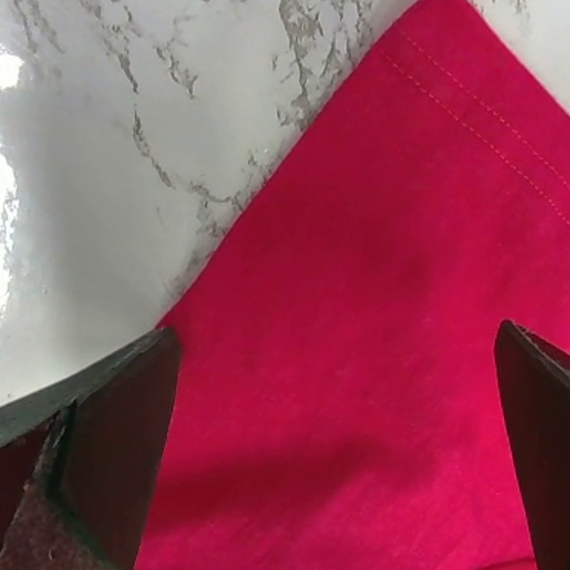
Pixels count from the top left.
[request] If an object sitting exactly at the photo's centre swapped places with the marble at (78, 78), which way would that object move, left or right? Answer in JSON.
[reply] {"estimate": "left"}
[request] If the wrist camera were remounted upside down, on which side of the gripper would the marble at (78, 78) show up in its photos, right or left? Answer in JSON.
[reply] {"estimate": "right"}
